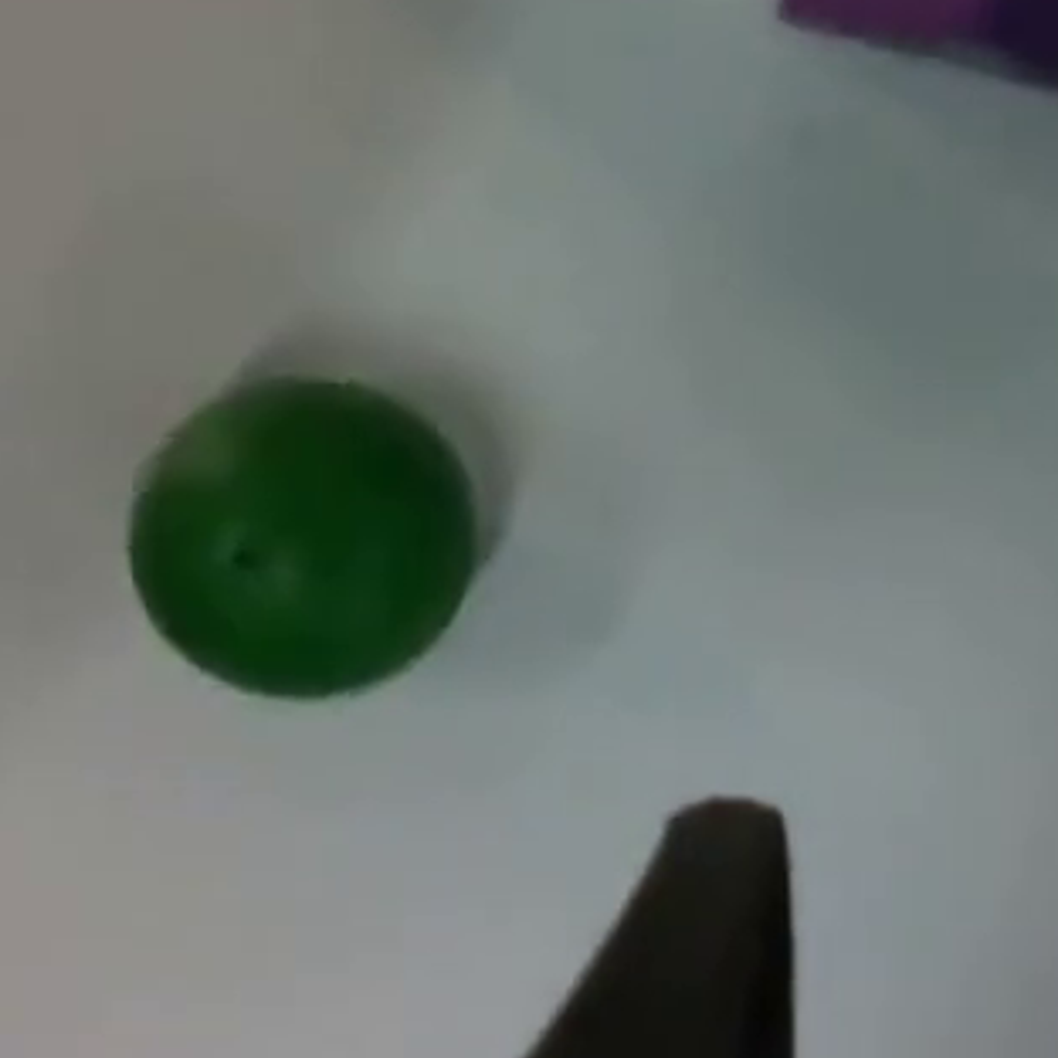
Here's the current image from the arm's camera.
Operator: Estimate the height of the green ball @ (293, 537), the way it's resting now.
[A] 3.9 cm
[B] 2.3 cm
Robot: A
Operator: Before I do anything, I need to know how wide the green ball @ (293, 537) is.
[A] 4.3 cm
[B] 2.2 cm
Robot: A
